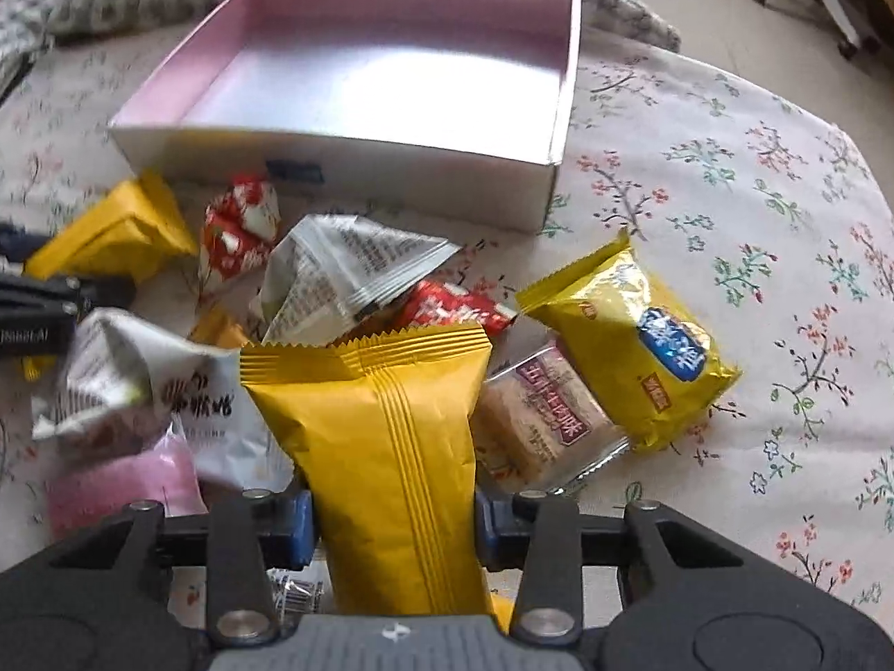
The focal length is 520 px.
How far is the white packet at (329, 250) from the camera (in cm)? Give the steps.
Actual size ≈ 4.2 cm
Opposite edges: (305, 217), (372, 310)
Size in pixels = sqrt((372 - 305)^2 + (310 - 217)^2) = 115 px
Distance from the camera = focal length * actual size / size in pixels = 520 * 4.2 / 115 = 19.0 cm
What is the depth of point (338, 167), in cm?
23.3
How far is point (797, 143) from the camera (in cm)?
26.2
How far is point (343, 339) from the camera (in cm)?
18.3
